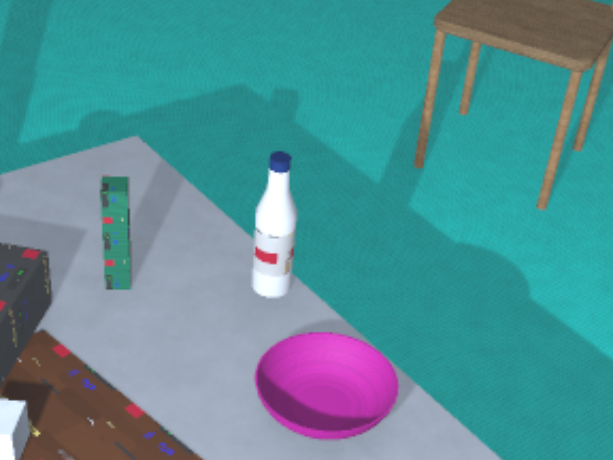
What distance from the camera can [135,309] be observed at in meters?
1.549

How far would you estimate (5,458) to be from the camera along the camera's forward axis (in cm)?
127.9

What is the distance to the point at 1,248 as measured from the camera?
1.486 m

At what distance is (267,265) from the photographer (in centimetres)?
156.2

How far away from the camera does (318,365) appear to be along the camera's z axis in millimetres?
1460

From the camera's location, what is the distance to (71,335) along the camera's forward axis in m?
1.494

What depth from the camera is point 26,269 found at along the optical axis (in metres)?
1.453

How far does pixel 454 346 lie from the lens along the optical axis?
2448 millimetres

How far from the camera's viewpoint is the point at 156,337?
150.3 centimetres
